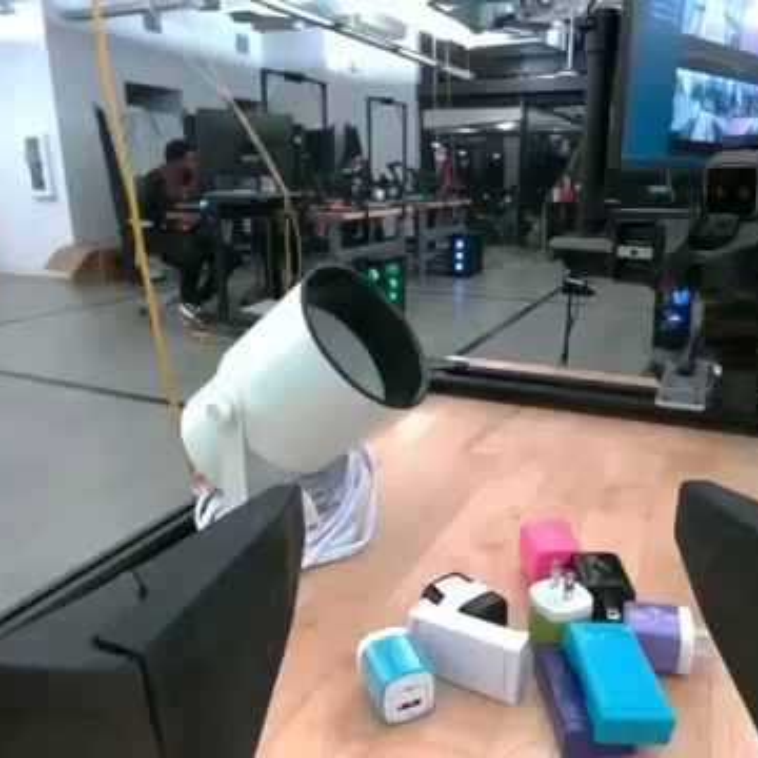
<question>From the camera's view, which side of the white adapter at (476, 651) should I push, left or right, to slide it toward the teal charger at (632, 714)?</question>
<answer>Left.</answer>
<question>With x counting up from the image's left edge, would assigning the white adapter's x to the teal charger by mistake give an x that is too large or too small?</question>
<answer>Too small.</answer>
